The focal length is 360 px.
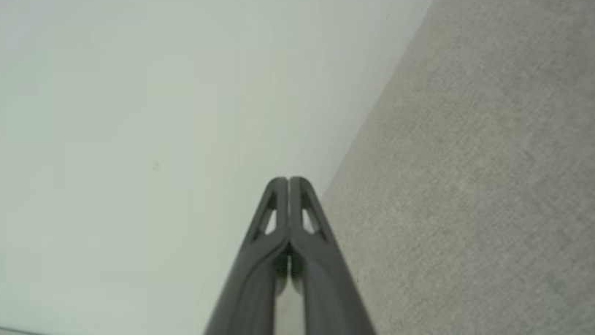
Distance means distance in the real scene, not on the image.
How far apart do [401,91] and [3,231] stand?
828 millimetres

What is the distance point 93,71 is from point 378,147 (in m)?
0.471

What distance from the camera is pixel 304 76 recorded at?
0.577 m

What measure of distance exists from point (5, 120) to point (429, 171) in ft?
2.252

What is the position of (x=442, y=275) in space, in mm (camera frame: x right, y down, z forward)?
(83, 62, 208)

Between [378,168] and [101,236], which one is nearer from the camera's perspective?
[378,168]

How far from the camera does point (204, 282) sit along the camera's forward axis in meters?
0.822

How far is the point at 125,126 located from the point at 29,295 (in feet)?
1.804

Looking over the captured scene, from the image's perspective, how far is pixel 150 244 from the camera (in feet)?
2.466

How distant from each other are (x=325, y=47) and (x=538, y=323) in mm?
481

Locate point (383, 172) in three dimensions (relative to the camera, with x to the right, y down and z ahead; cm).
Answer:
(7.4, 0.4, 31.3)

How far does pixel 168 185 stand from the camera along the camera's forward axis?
672 millimetres

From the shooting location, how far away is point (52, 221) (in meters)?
0.705

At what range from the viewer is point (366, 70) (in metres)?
0.577

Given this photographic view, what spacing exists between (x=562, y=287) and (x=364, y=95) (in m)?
0.484

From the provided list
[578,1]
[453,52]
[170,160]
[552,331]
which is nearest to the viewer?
[552,331]

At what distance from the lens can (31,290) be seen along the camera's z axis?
0.804 metres

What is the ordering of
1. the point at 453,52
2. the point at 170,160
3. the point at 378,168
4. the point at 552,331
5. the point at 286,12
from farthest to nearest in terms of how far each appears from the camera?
1. the point at 170,160
2. the point at 286,12
3. the point at 378,168
4. the point at 453,52
5. the point at 552,331

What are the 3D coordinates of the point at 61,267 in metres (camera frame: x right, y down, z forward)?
(-0.525, 0.223, 0.771)

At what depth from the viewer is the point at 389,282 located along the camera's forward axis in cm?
25.4

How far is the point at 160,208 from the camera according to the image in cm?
70.0

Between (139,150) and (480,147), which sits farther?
(139,150)

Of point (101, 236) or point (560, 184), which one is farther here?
point (101, 236)
